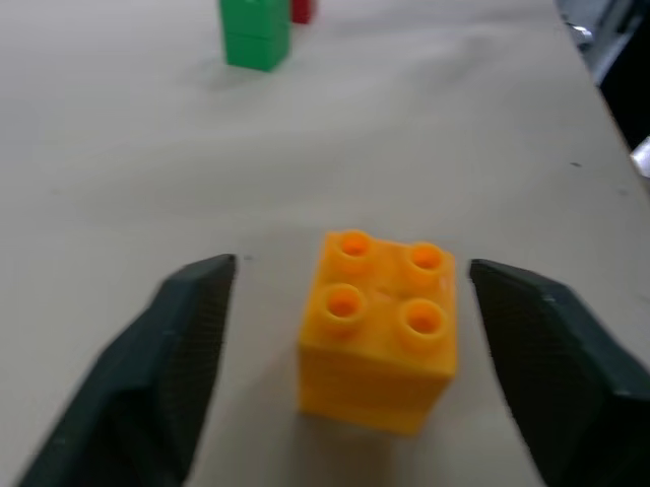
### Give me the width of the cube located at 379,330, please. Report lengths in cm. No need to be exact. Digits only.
3

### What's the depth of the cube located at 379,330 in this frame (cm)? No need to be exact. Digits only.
9

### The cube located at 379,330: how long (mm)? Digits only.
48

